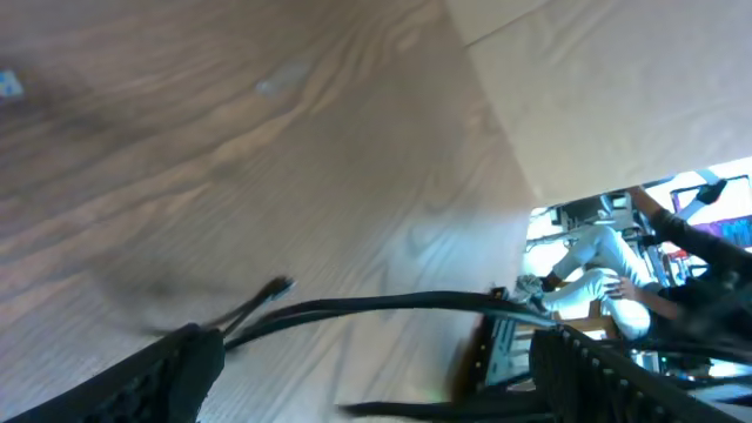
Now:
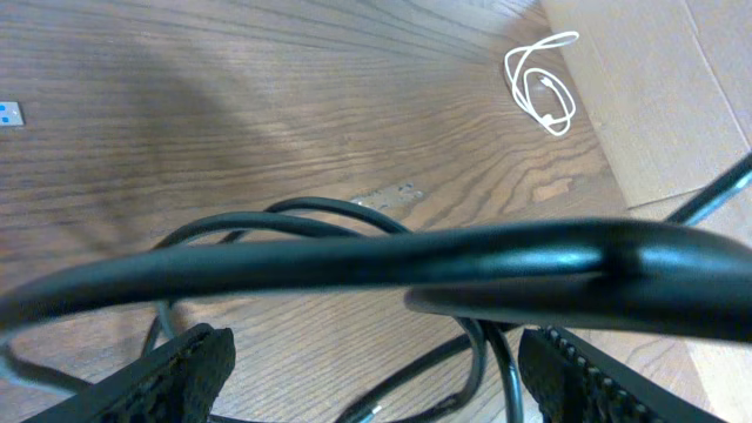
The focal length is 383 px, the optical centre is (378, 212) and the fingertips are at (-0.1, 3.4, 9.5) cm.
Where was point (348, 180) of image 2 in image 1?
[248, 66]
